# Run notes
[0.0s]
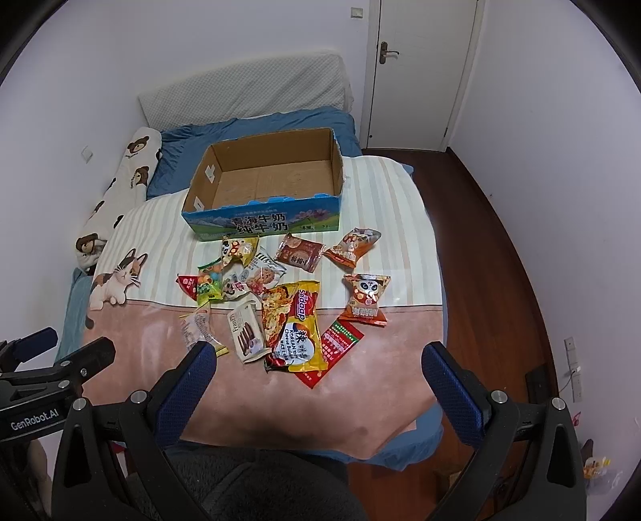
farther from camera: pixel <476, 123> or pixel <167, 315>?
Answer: pixel <476, 123>
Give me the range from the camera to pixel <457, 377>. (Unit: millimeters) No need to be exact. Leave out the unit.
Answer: 84
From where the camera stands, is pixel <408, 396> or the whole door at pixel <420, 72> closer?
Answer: pixel <408, 396>
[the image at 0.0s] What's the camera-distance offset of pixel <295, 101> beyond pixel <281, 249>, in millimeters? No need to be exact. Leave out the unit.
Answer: 878
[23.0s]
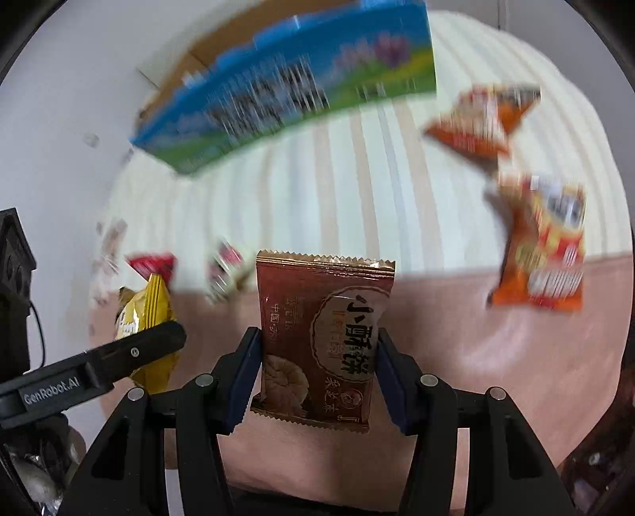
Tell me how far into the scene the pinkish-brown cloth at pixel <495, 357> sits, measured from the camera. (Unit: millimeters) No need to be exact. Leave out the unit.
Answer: 142
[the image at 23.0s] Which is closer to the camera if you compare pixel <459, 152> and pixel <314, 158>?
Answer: pixel <459, 152>
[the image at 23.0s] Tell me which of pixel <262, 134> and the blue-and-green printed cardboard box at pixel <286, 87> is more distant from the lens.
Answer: pixel <262, 134>
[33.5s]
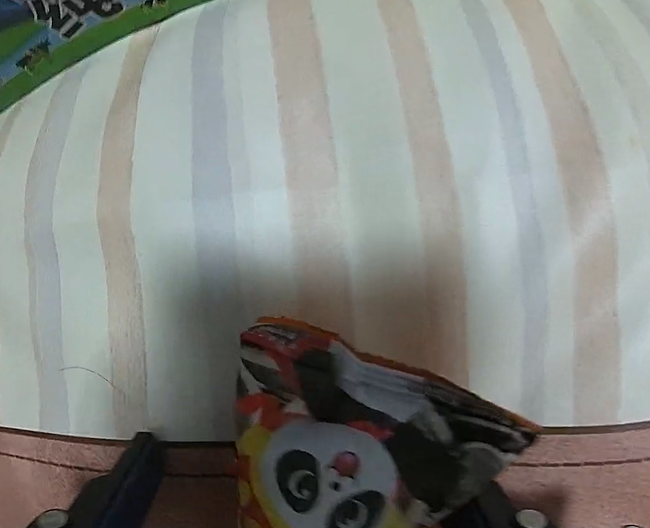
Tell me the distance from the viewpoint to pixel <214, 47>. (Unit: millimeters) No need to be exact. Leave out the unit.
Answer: 103
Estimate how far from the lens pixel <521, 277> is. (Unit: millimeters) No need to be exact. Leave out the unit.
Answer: 88
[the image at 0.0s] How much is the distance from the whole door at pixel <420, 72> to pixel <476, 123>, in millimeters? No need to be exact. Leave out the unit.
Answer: 582
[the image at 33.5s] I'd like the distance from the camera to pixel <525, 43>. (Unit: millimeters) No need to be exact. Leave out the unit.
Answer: 88
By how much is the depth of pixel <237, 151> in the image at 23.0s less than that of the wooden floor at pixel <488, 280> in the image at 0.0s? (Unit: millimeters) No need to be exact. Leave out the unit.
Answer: 1001
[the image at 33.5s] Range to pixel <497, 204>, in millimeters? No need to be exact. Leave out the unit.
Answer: 89
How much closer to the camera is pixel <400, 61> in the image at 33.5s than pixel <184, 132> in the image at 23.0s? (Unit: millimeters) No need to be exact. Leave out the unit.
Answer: 136
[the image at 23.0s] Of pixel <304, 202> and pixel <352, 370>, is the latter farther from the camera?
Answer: Nope.
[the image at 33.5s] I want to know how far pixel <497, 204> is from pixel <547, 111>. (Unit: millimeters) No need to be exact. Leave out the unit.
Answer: 29
